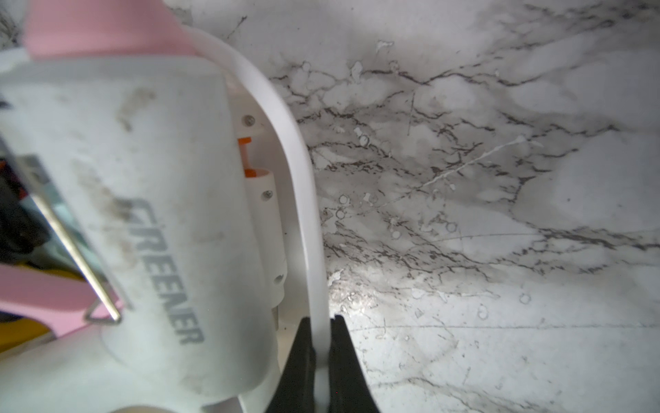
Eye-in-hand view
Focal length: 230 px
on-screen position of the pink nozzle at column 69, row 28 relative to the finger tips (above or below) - Above.
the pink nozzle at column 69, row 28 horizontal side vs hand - Left.
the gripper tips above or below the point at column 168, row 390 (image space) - Above.
